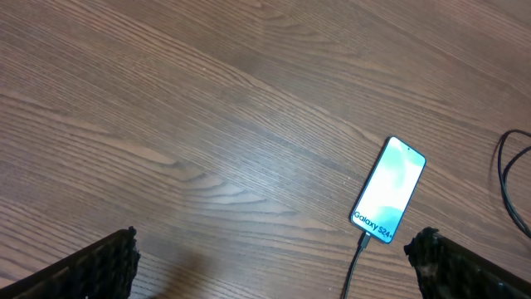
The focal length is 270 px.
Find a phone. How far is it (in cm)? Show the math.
Pixel: (388, 190)
Endpoints: (367, 234), (409, 147)
Size in pixels = √((409 - 367)² + (234 - 147)²) = 97 px
True size ≈ 15.7 cm
Distance = focal length · true size / size in pixels = 270 · 15.7 / 97 = 43.7 cm
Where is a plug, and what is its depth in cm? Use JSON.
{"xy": [363, 244], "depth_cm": 40.0}
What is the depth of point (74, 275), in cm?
6.6
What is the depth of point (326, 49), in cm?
44.5
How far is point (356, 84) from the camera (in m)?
0.446
